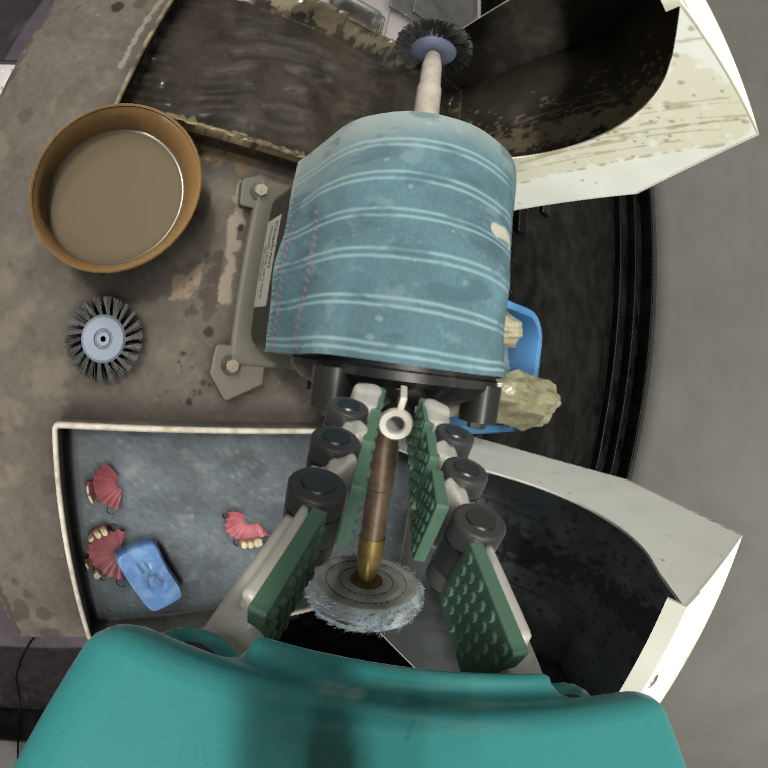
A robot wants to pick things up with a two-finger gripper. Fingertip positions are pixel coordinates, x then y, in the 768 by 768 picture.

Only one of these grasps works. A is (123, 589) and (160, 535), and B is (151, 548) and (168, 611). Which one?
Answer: A

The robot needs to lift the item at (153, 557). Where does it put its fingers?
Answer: [[118, 594], [163, 527]]

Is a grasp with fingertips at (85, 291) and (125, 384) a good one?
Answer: No

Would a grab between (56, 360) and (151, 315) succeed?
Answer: Yes

